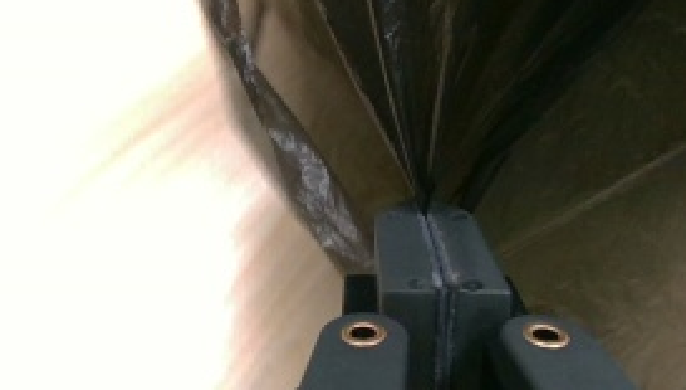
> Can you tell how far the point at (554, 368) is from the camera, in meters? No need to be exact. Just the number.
0.06
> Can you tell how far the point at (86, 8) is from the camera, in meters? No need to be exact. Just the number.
0.33
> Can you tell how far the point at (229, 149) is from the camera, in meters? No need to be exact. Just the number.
0.26
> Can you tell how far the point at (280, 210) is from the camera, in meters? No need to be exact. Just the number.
0.23
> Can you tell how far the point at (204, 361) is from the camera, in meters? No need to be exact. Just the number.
0.18
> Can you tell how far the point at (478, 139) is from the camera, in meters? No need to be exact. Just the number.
0.10
